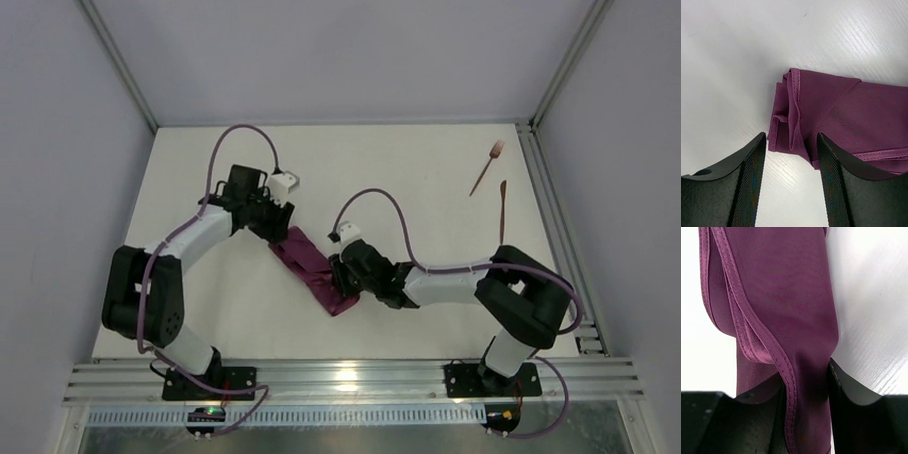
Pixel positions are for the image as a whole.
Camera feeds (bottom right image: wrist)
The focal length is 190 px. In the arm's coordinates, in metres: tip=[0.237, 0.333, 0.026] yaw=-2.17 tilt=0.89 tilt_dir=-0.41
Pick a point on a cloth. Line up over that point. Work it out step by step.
Cloth: pixel (790, 293)
Going straight down, the gripper lands at: (810, 362)
Error right in the image ≈ -0.013 m
Error up in the image ≈ 0.053 m
Image right, in the arm's axes = (cos(yaw), sin(yaw)) = (cos(-2.17), sin(-2.17)) = (-0.564, -0.826)
Image up, in the arm's axes = (-sin(yaw), cos(yaw)) = (0.826, -0.564)
Move = error right * image right + error up * image up = -0.013 * (-0.564, -0.826) + 0.053 * (0.826, -0.564) = (0.051, -0.019) m
New position = tip + move = (0.237, 0.333) + (0.051, -0.019) = (0.288, 0.314) m
Length of the move = sqrt(0.051^2 + (-0.019)^2) = 0.054 m
Already lined up (within 0.02 m)? 0.054 >= 0.02, so no
